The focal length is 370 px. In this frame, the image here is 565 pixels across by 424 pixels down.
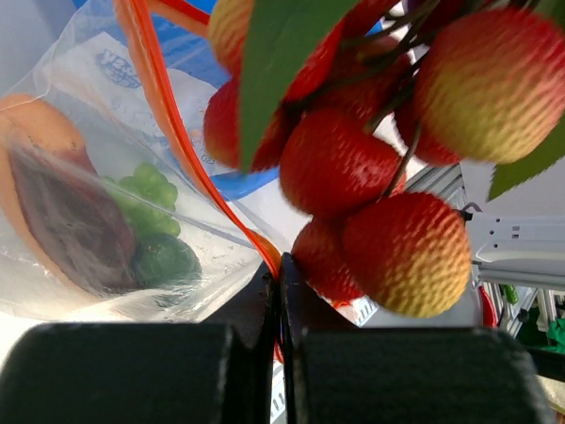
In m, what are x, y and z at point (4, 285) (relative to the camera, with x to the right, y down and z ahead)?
(-0.224, 0.060, 0.292)

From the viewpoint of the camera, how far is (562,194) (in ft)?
2.330

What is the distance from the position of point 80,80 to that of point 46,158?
0.076 meters

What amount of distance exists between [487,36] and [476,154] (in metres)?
0.028

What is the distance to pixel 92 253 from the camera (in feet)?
1.083

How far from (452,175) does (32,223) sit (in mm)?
772

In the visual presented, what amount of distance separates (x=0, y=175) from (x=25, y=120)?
50 mm

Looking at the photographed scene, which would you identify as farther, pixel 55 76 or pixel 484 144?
pixel 55 76

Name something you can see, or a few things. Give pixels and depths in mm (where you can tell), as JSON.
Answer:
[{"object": "zipper", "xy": [155, 90]}, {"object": "meat slice", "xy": [71, 222], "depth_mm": 323}]

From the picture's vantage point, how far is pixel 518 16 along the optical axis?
0.288 feet

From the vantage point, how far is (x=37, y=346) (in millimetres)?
33

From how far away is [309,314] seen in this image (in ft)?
0.284

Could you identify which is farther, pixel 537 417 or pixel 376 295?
pixel 376 295

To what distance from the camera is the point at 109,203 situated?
1.112 ft

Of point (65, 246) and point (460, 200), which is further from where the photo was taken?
point (460, 200)

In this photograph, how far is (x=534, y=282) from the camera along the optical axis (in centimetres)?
80.9

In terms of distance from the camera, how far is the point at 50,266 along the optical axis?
30.8cm

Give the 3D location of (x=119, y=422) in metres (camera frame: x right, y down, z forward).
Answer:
(-0.013, 0.017, 0.029)
